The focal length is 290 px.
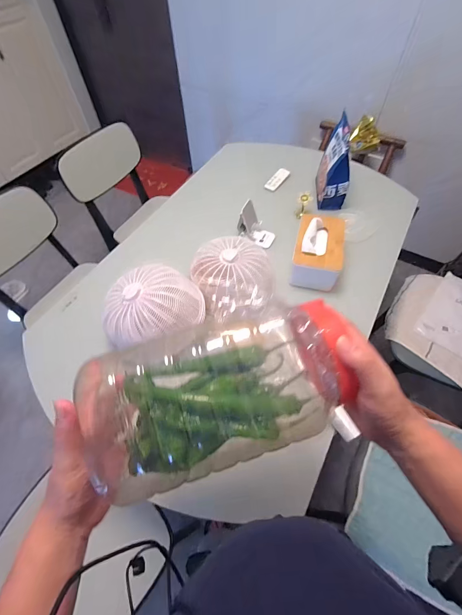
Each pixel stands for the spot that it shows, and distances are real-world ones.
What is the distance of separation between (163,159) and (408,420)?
8.858ft

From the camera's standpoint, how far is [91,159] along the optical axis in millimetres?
1274

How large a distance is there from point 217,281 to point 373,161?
4.070 feet

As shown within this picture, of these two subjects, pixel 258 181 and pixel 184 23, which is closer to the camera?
pixel 258 181

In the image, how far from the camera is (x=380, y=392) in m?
0.259

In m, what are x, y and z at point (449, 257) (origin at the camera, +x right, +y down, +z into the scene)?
(1.316, -0.301, 1.728)

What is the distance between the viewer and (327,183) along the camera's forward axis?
952 millimetres

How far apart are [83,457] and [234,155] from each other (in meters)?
1.085

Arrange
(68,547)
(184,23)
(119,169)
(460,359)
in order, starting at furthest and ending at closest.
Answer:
(184,23) → (119,169) → (460,359) → (68,547)

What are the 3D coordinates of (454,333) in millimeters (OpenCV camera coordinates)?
(840, 98, 1078)

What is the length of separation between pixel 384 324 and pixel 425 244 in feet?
3.427

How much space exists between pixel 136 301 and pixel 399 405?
0.532 m

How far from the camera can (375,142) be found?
4.263ft

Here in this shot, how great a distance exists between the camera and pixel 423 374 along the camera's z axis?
101.8 cm

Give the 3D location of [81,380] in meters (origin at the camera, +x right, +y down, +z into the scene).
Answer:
(-0.149, 0.073, 0.286)

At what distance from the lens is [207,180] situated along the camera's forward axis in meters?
1.047

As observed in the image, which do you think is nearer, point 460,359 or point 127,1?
point 460,359

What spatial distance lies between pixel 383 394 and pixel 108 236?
1525mm

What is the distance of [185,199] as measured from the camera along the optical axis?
1042 mm

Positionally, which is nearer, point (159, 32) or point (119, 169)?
point (119, 169)

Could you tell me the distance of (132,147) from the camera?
1.391 metres

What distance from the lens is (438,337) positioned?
1072 mm

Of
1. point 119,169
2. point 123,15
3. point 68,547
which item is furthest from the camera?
point 123,15
